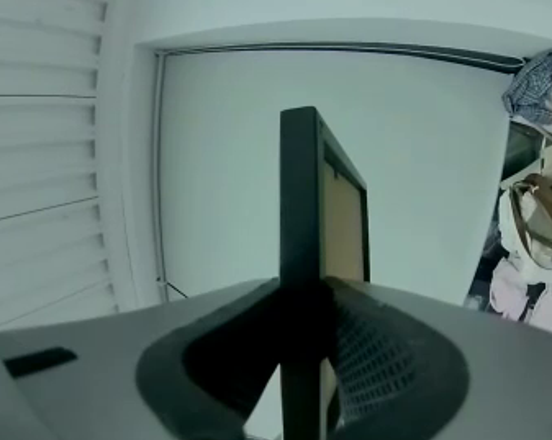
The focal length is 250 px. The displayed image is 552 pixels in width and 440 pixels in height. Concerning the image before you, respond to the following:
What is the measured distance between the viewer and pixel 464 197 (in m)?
0.794

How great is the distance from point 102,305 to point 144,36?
282.6 cm

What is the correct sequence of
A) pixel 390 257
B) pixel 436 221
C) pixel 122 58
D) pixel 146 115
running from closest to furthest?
pixel 436 221, pixel 390 257, pixel 122 58, pixel 146 115

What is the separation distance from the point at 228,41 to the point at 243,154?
0.616 meters

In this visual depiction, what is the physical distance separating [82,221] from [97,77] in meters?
1.246

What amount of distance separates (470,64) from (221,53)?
4.124 ft

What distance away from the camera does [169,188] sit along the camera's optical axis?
1.712m

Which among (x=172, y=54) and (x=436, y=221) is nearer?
(x=436, y=221)

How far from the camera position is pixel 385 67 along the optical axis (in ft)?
2.617

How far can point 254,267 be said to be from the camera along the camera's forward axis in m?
1.445

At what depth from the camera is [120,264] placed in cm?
225.5

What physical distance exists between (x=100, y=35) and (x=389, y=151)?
6.765ft

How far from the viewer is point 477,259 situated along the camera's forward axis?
0.828m

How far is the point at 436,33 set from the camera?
0.536 metres

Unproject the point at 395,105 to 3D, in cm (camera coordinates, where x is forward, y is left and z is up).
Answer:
(82.8, -47.1, 43.9)

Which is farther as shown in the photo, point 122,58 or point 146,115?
point 146,115

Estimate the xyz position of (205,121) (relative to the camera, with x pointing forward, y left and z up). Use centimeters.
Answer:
(137.5, 43.0, 56.6)

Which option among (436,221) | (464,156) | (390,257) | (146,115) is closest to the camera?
(464,156)

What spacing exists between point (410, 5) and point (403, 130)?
46.6 centimetres

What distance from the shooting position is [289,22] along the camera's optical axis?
72.3 cm

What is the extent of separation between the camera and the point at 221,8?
84.4 cm

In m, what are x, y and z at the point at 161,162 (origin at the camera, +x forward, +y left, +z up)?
(1.701, 0.836, 0.385)

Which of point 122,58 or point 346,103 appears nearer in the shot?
point 346,103
